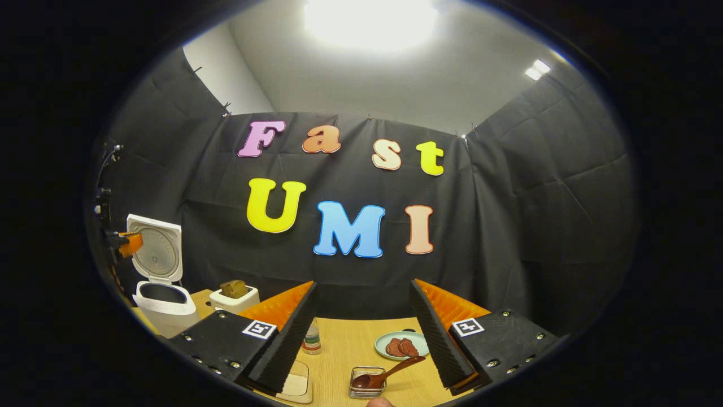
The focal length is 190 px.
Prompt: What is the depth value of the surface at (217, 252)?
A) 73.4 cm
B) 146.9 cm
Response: A

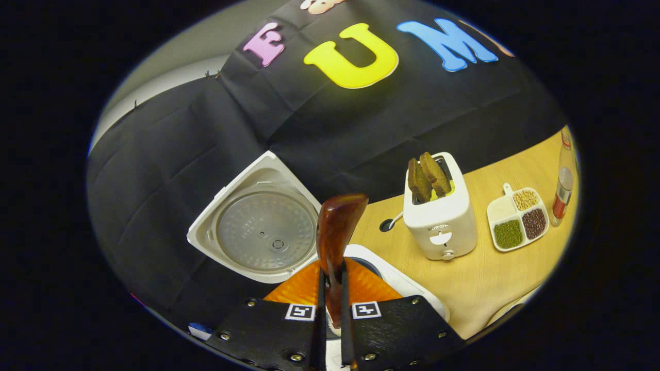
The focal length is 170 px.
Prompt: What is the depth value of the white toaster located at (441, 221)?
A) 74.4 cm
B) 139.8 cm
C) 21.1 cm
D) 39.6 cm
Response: C

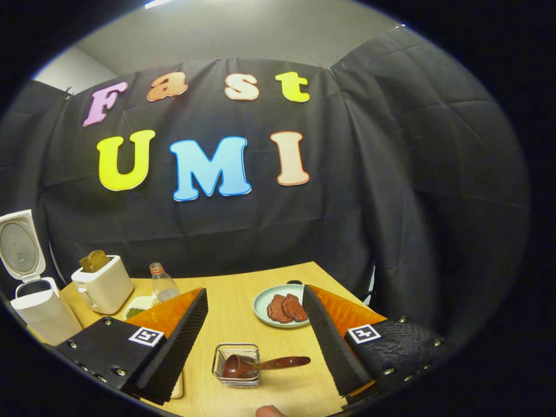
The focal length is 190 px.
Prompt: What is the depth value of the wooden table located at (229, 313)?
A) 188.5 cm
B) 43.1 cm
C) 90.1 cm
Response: B

